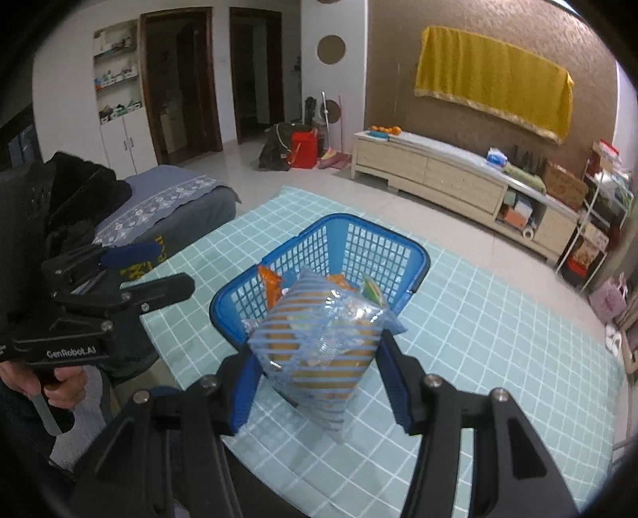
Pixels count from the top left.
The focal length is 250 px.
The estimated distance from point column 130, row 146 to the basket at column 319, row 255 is 2.6 meters.
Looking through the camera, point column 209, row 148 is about 2.7 meters away.
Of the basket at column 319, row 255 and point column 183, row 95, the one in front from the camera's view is the basket at column 319, row 255.
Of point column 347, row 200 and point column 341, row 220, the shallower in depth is point column 341, row 220.
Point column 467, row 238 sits 1.3 meters from the camera.
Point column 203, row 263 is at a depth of 0.5 meters.
